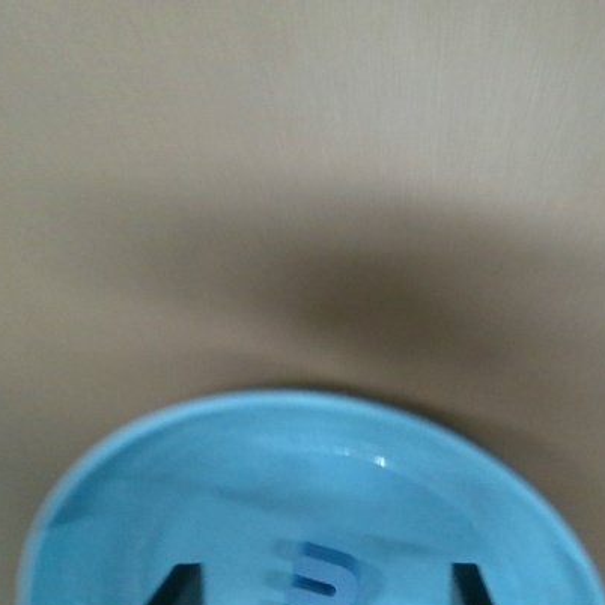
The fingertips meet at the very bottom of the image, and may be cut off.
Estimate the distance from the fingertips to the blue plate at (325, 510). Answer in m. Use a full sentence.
Distance from the claw tips to the blue plate at (325, 510) is estimated at 0.032 m.
